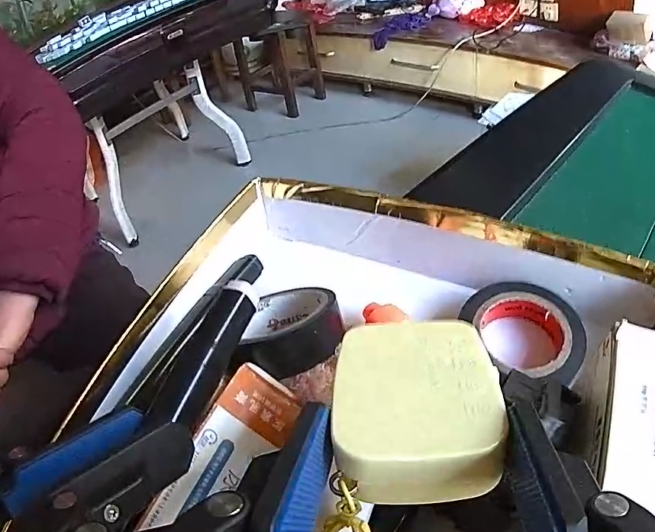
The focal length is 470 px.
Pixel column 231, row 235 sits 9.3 inches from the camera.
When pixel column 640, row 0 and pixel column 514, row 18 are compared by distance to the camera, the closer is pixel column 640, row 0.
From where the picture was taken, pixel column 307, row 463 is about 3.7 inches away.
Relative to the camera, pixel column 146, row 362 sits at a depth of 7.5 inches.
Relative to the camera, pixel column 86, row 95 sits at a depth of 41.2 inches.
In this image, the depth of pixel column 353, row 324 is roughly 8.8 inches.
